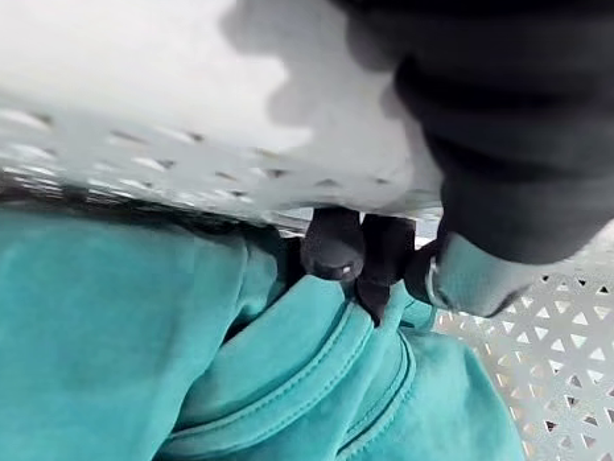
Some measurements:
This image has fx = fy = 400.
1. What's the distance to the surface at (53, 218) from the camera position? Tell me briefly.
The camera sees the surface at (53, 218) at a depth of 11.0 centimeters.
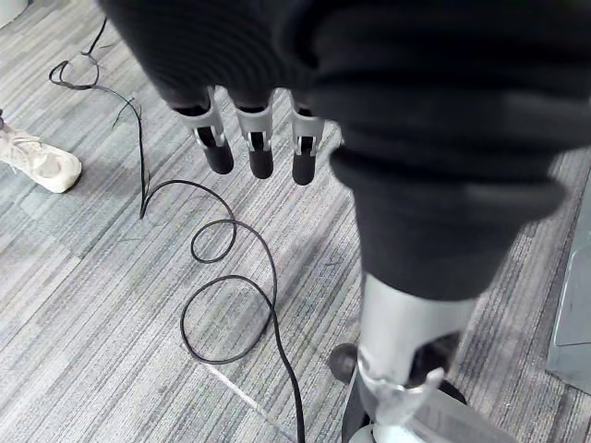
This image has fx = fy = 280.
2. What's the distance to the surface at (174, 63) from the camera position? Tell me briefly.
The camera sees the surface at (174, 63) at a depth of 6.1 centimeters.
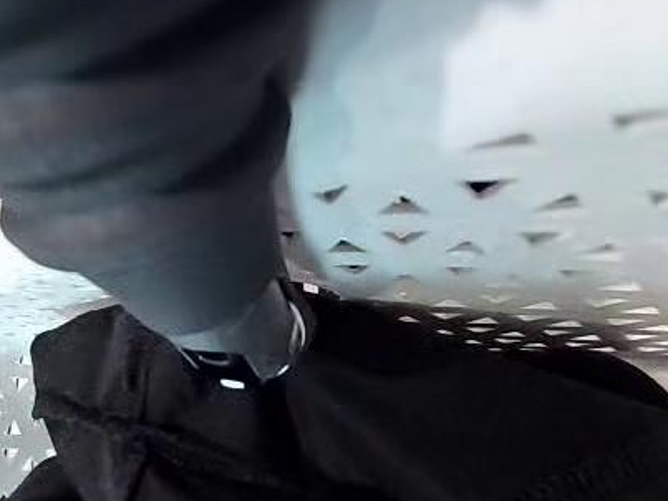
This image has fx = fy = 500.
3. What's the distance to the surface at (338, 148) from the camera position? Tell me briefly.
The camera sees the surface at (338, 148) at a depth of 7.8 centimeters.
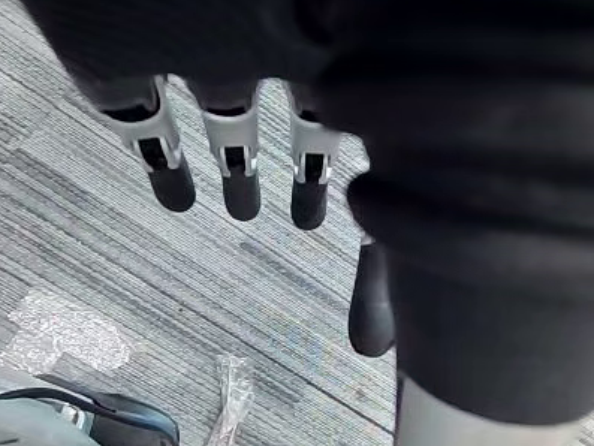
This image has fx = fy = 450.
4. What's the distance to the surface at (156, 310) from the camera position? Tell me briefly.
The camera sees the surface at (156, 310) at a depth of 55.2 centimeters.
